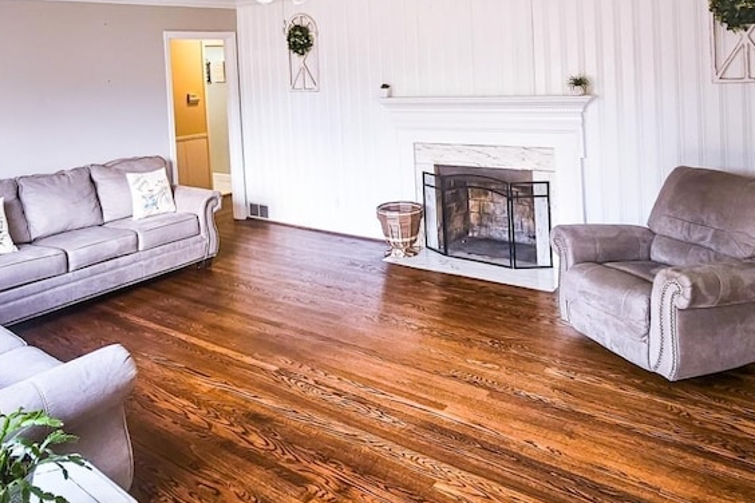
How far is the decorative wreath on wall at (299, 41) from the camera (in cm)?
703.9
